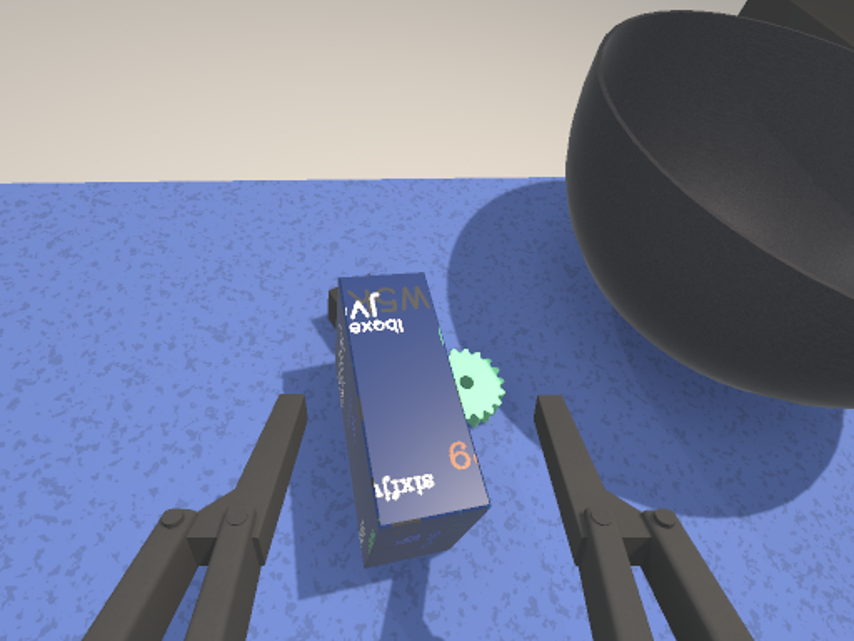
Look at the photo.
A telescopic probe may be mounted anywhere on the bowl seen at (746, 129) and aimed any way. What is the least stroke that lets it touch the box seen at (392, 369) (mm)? 81
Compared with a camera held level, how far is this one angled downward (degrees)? 53
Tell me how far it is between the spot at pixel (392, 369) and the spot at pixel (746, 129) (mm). 312
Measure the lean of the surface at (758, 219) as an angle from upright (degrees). 44
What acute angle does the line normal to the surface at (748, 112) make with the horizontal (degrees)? 17
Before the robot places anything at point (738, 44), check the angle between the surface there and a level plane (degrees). 88
